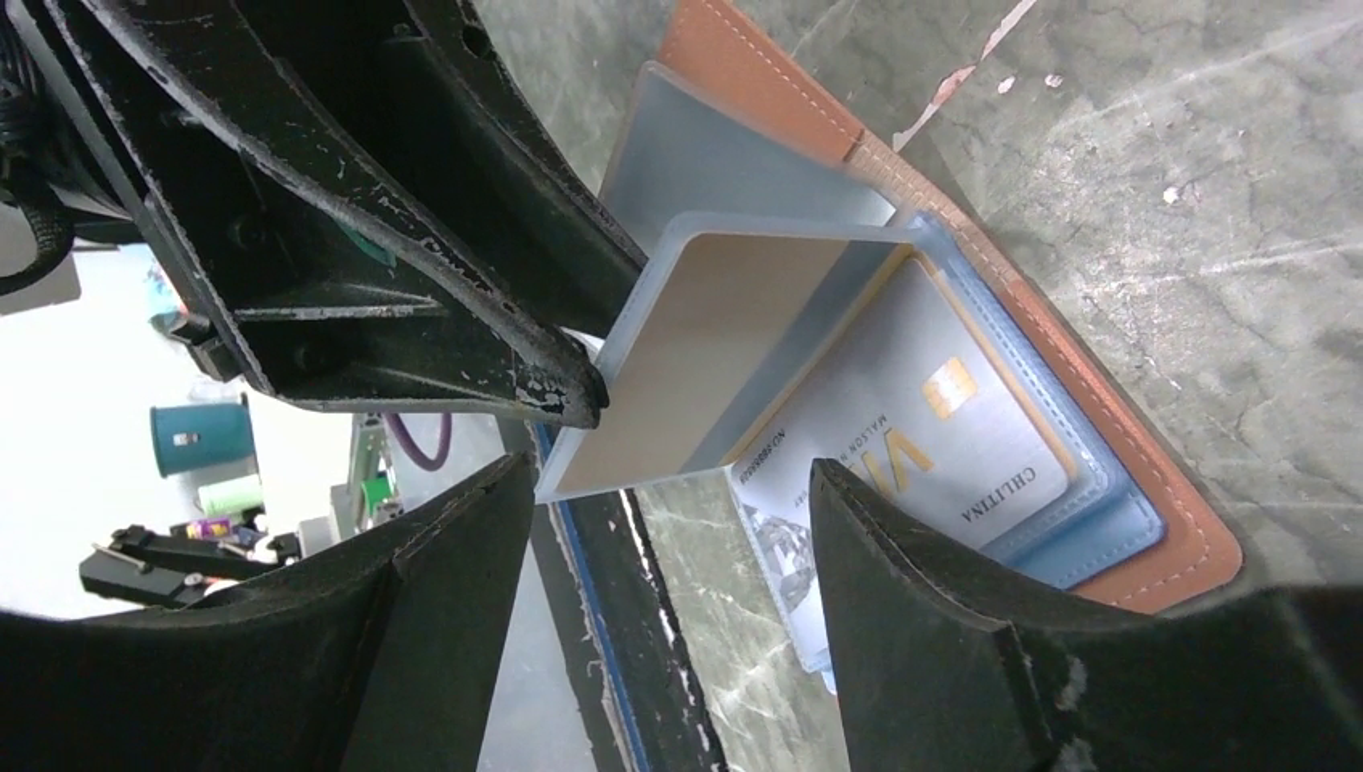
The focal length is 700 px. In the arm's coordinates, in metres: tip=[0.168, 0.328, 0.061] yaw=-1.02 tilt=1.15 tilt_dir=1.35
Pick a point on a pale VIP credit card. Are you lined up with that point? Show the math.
Pale VIP credit card: at (905, 409)
Where the gripper would land if lowered straight down: (811, 444)
Offset right in the picture ≈ 0.027 m
Offset up in the picture ≈ 0.014 m
Picture right, in the arm's axes = (cos(yaw), sin(yaw)) = (cos(-1.02), sin(-1.02)) = (0.523, -0.852)
Picture up, in the arm's axes = (-sin(yaw), cos(yaw)) = (0.852, 0.523)
Move = offset right × picture right + offset up × picture up = 0.027 × (0.523, -0.852) + 0.014 × (0.852, 0.523) = (0.026, -0.016) m
Goal = tip + move = (0.168, 0.328) + (0.026, -0.016) = (0.194, 0.312) m
Distance to move = √(0.026² + (-0.016)²) = 0.031 m
Lined up (within 0.02 m)? 0.031 ≥ 0.02, so no
